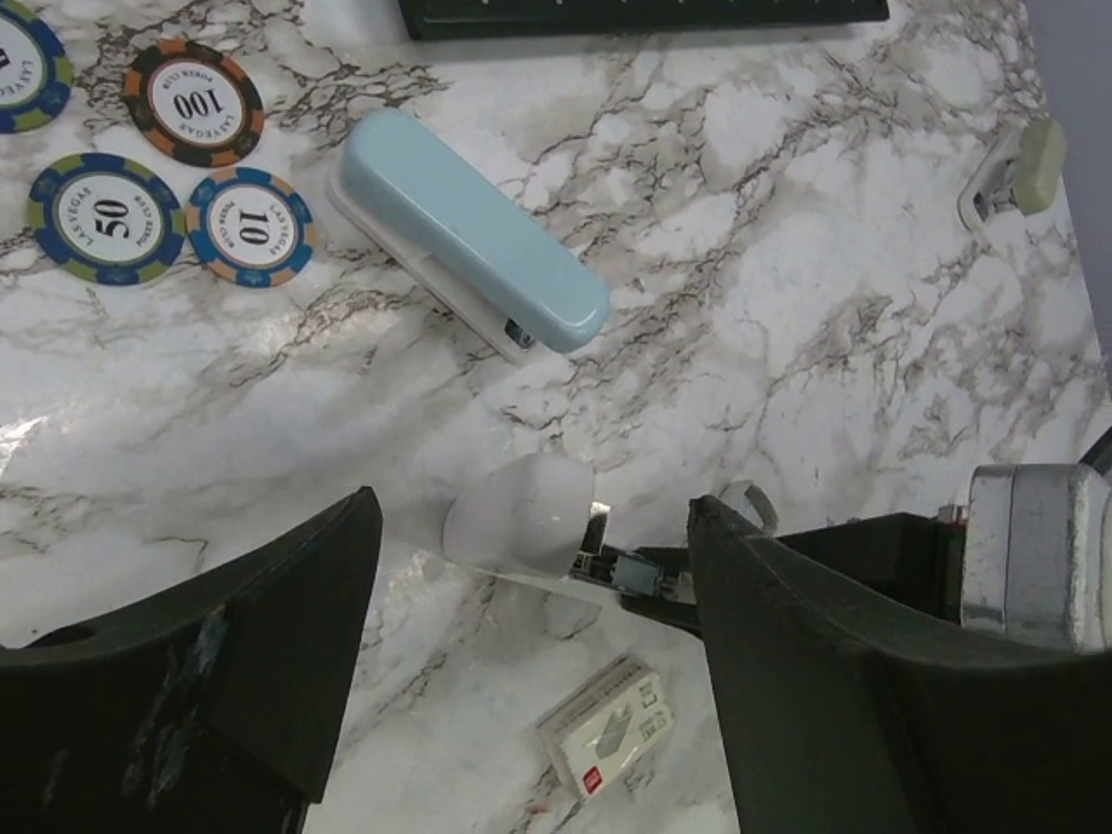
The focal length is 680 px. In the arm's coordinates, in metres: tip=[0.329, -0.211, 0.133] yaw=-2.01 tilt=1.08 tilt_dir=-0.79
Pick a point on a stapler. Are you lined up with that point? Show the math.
Stapler: at (400, 183)
Spot straight below the gripper: (372, 503)
Offset right in the image: about -0.007 m (measured in the arm's xy plane; from this camera angle, the point appears right of the landing spot)
Offset up in the image: about 0.102 m
Image right, in the arm's axes = (cos(yaw), sin(yaw)) = (cos(-2.01), sin(-2.01)) = (-0.425, -0.905)
Image up, in the arm's axes = (-sin(yaw), cos(yaw)) = (0.905, -0.425)
Move = offset right * image right + offset up * image up = -0.007 * (-0.425, -0.905) + 0.102 * (0.905, -0.425) = (0.095, -0.037) m
Goal = tip + move = (0.329, -0.211) + (0.095, -0.037) = (0.424, -0.248) m
Length of the move = sqrt(0.095^2 + (-0.037)^2) = 0.102 m
Lined up (within 0.02 m)? 0.102 >= 0.02, so no
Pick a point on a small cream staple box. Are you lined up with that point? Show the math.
Small cream staple box: at (615, 720)
Spot straight below the gripper: (372, 503)
Offset right in the image: about 0.100 m
Offset up in the image: about -0.091 m
Image right, in the arm's axes = (cos(yaw), sin(yaw)) = (cos(-2.01), sin(-2.01)) = (-0.425, -0.905)
Image up, in the arm's axes = (-sin(yaw), cos(yaw)) = (0.905, -0.425)
Move = offset right * image right + offset up * image up = 0.100 * (-0.425, -0.905) + (-0.091) * (0.905, -0.425) = (-0.125, -0.052) m
Goal = tip + move = (0.329, -0.211) + (-0.125, -0.052) = (0.204, -0.263) m
Length of the move = sqrt((-0.125)^2 + (-0.052)^2) = 0.135 m
Lined up (within 0.02 m)? 0.135 >= 0.02, so no
